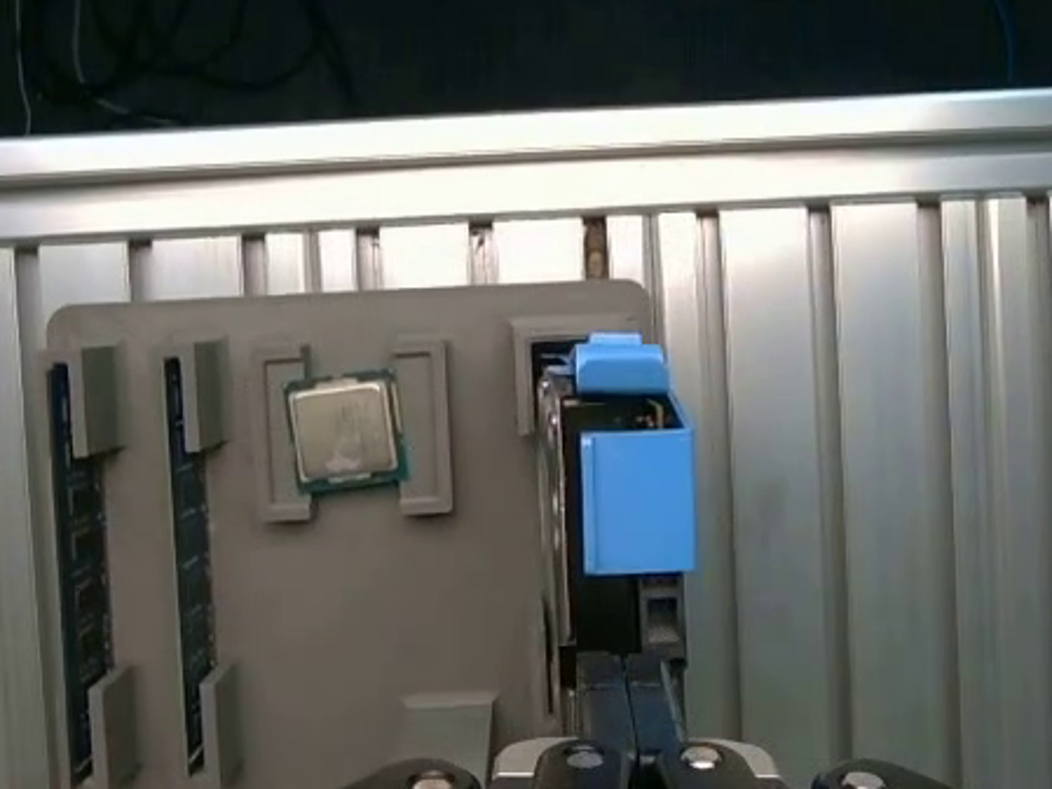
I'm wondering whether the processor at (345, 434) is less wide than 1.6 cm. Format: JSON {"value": false}
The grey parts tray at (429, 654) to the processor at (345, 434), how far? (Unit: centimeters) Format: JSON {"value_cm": 8.3}
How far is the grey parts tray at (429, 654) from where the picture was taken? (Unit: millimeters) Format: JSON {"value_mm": 320}
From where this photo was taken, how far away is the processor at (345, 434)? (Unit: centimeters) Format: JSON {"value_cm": 30.5}
